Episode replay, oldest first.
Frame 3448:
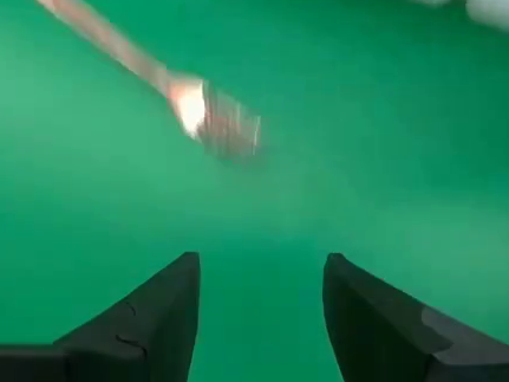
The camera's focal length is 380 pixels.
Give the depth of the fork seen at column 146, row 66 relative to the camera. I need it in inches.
Roughly 9.9 inches.

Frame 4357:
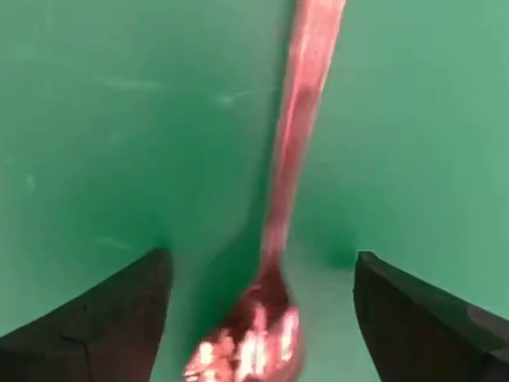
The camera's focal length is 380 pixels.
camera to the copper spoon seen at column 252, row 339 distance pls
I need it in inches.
It's 4.4 inches away.

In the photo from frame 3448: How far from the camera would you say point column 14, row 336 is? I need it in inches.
About 9.1 inches from the camera.

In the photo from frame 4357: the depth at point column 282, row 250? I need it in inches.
The camera is 4.4 inches from point column 282, row 250.

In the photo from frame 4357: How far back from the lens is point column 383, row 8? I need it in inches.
Roughly 4.0 inches from the viewpoint.

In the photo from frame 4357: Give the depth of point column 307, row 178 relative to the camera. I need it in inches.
Close to 4.3 inches.

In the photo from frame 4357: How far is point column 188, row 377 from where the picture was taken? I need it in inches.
Roughly 4.5 inches.

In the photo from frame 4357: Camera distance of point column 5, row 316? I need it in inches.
4.0 inches or so.

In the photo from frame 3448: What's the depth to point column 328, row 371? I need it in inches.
Approximately 8.7 inches.

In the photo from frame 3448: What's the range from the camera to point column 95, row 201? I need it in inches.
Close to 9.5 inches.

